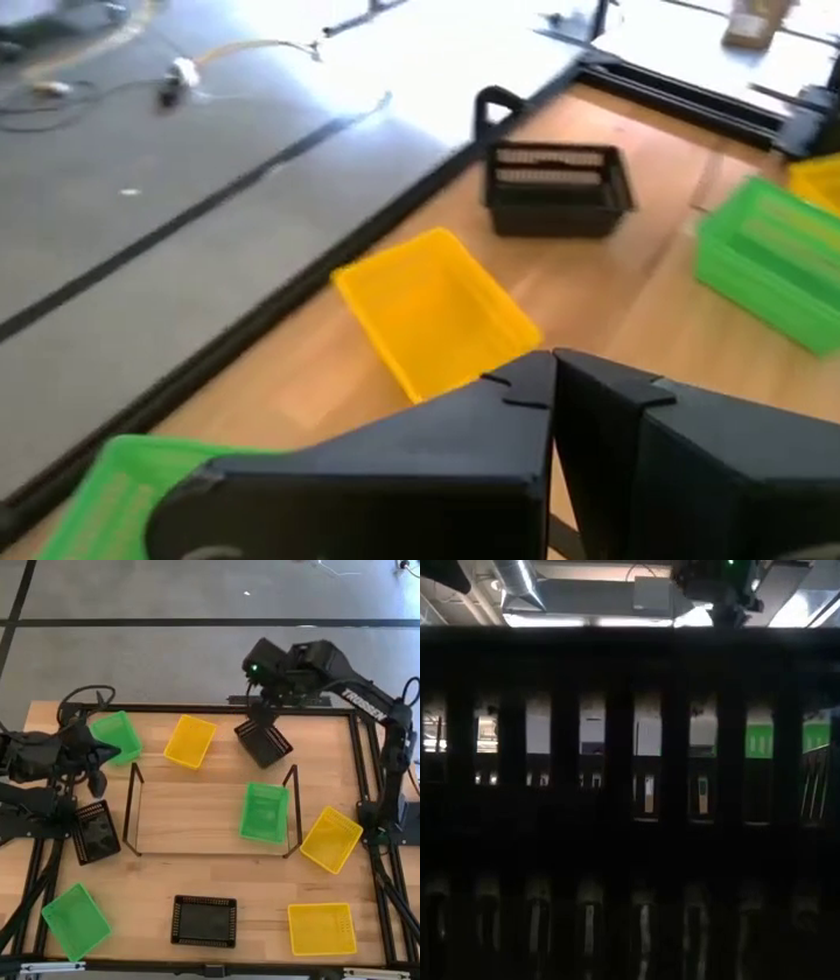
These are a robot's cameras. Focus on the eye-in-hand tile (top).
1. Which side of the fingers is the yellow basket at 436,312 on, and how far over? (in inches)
2.7 to the left
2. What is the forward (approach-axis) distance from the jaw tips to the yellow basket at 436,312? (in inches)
13.8
